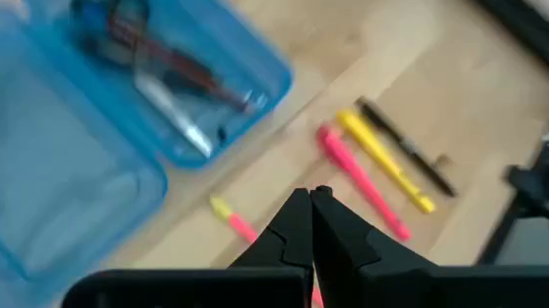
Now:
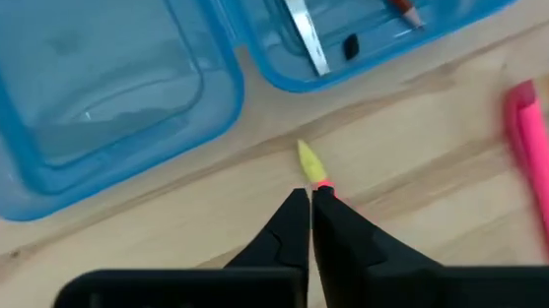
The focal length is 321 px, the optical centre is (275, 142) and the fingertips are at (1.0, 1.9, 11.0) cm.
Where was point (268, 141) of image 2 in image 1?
[189, 208]
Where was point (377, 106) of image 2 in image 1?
[250, 162]
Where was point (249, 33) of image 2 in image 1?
[159, 144]
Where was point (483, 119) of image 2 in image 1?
[310, 150]
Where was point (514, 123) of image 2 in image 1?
[328, 145]
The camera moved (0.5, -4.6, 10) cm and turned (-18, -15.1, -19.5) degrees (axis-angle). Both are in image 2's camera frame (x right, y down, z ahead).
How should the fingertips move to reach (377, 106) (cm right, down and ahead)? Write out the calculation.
Same point in image 1: (250, 162)
Lens distortion: small
With the camera's turn undone = (250, 162) rotated by (18, 15.1, 19.5) degrees = (347, 65)
Parallax in y = 65 - 106 = -41 px
Pixels from centre = 65 - 142 = -77 px
Depth = (focal length * move down - pixels from centre * move ahead) / parallax = (321 * (-4.6) - (-77) * 10) / (-41) = (-1476.6 - (-770)) / (-41) = -706.6 / (-41) = 17.2 cm
Right of the camera = (x - centre x) * depth / focal length = (377 - 275) * 17.2 / 321 = 5.5 cm
Down from the camera = (y - centre y) * depth / focal length = (106 - 142) * 17.2 / 321 = -1.9 cm
From the fingertips = (right, down, depth) - fingertips = (5.5, -1.9, 17.2) - (1.0, 1.9, 11.0) = (4.5, -3.8, 6.2) cm
Would closing now pinch that exact spot? no
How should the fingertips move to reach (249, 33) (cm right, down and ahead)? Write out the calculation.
Same point in image 1: (159, 144)
Lens distortion: small, but the shift is too small to rely on once the turn is undone
Depth ≈ 16.3 cm
Right of the camera = (x - centre x) * depth / focal length = (249 - 275) * 16.3 / 321 = -1.3 cm
Down from the camera = (y - centre y) * depth / focal length = (33 - 142) * 16.3 / 321 = -5.5 cm
From the fingertips = (right, down, depth) - fingertips = (-1.3, -5.5, 16.3) - (1.0, 1.9, 11.0) = (-2.3, -7.4, 5.3) cm
Would closing now pinch that exact spot? no
